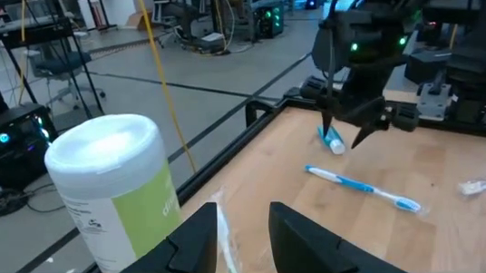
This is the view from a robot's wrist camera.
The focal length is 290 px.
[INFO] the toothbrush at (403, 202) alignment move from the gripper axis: Right 26.3 centimetres, then down 14.7 centimetres
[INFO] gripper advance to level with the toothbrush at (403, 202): 28.3 centimetres
